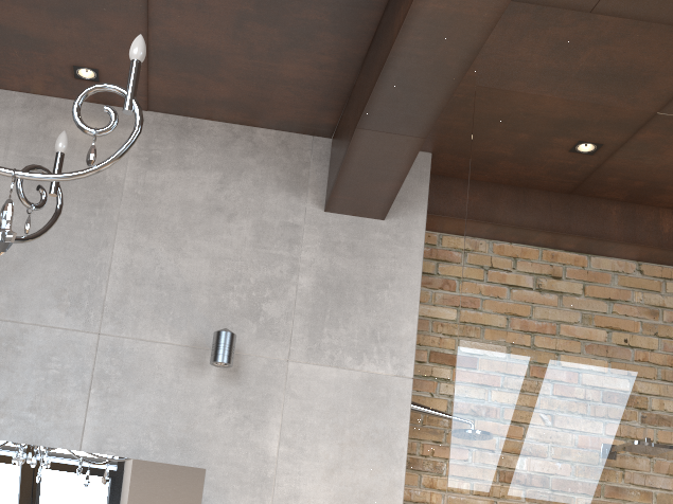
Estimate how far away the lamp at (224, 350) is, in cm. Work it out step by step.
Endpoints: (226, 328), (221, 367)
Physical size ≈ 17.2 cm
Size in the image = √((226 - 221)² + (367 - 328)²) = 39 px
Focal length ≈ 940 px
Distance = focal length × physical size / size in the image = 940 × 17.2 / 39 = 414.6 cm
